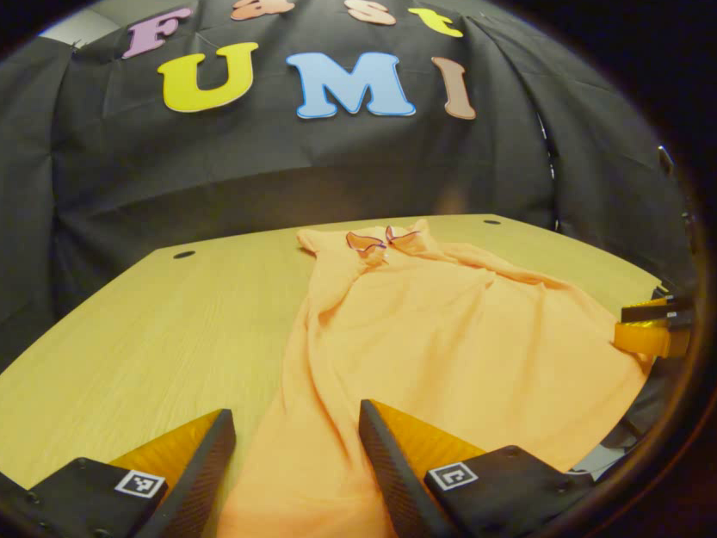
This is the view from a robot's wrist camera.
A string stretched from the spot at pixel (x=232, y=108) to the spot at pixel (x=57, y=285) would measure 1012mm.
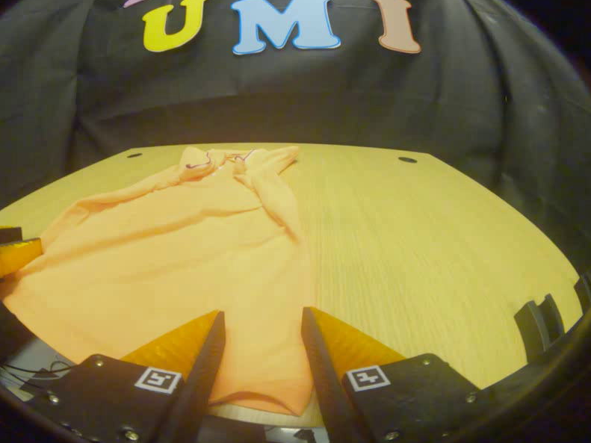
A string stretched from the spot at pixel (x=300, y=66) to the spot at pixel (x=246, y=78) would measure 183mm.
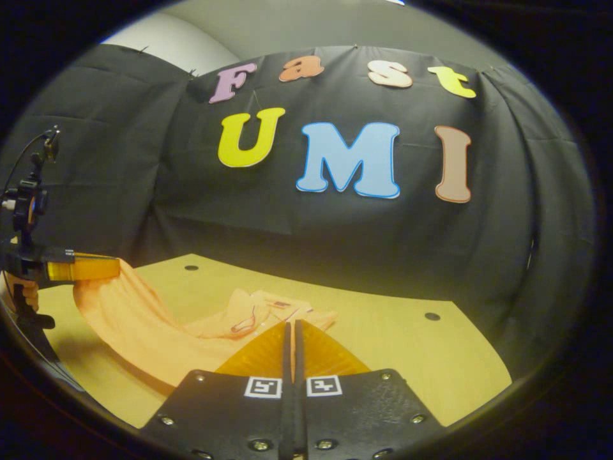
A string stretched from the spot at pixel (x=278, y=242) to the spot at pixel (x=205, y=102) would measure 929mm.
